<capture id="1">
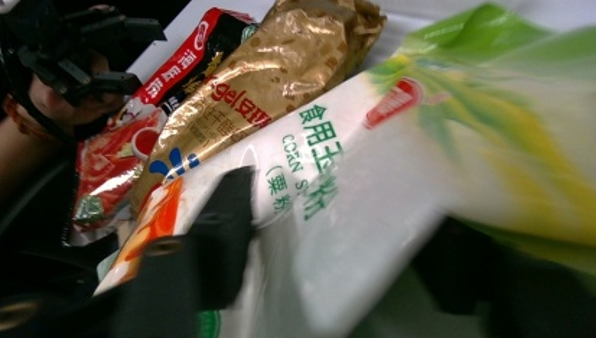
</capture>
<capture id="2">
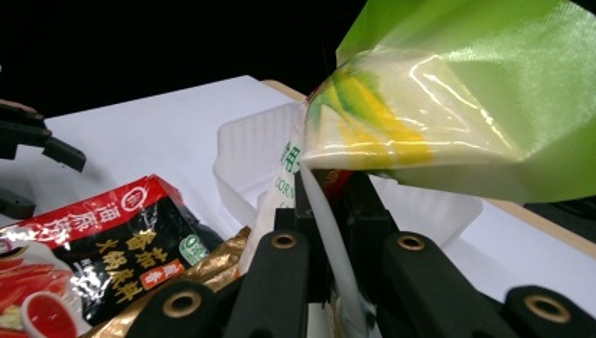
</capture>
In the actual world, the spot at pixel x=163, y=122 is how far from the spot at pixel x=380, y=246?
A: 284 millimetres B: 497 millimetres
B
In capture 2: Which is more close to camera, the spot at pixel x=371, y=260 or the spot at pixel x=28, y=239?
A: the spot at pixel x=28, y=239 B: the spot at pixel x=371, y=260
B
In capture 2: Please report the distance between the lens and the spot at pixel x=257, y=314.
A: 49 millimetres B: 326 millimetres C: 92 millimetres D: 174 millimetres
A
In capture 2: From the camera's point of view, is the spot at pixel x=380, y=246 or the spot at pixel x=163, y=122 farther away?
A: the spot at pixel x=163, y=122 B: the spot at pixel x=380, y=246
A
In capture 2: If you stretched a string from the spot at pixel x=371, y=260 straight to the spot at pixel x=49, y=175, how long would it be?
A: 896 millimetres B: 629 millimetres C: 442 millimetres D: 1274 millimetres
C
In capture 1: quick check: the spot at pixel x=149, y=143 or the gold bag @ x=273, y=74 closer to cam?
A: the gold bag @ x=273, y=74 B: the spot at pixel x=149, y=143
A
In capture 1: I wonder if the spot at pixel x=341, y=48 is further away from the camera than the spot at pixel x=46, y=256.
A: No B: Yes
A
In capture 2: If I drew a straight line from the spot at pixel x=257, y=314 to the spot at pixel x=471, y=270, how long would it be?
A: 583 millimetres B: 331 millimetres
B
